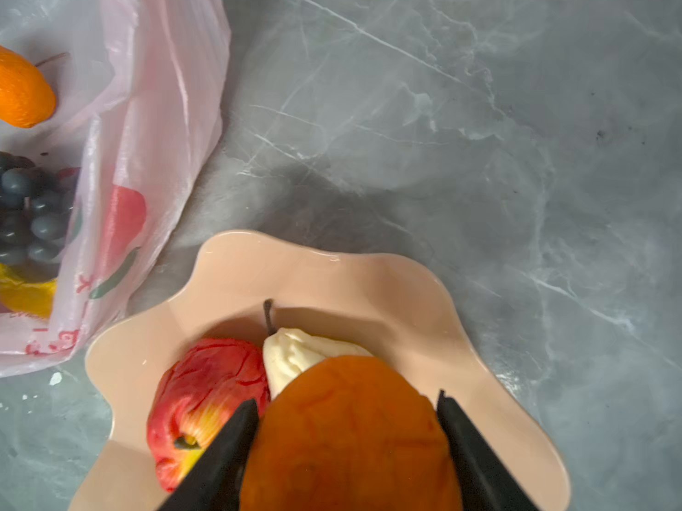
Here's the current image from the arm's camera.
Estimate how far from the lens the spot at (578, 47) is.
That's 7.0 inches.
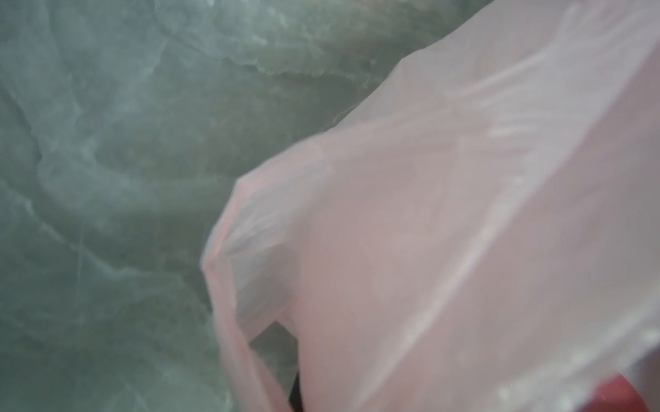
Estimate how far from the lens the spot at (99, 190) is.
That's 6.3 inches.
